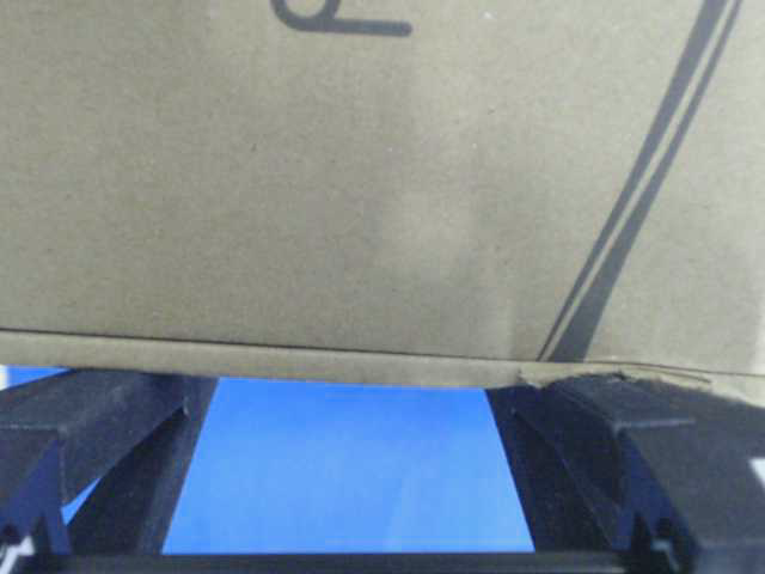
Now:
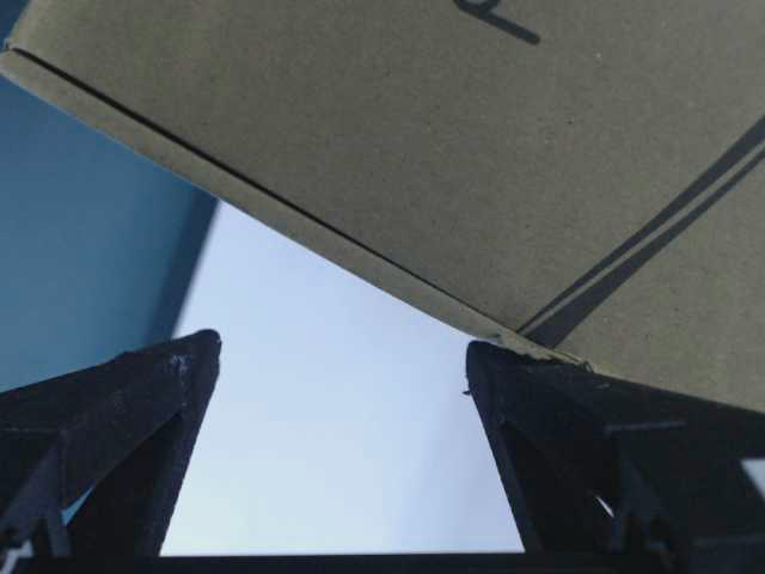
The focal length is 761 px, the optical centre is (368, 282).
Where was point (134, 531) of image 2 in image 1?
on the gripper
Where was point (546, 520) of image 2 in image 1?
on the gripper
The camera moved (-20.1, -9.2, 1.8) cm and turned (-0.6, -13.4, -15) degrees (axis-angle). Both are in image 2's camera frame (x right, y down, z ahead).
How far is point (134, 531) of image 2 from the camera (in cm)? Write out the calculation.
Same point in image 1: it moves with the camera, so can't triangulate
Depth by eye ~ 11.7 cm
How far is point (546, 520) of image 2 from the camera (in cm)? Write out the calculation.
Same point in image 1: it moves with the camera, so can't triangulate
Depth by eye ~ 12.7 cm
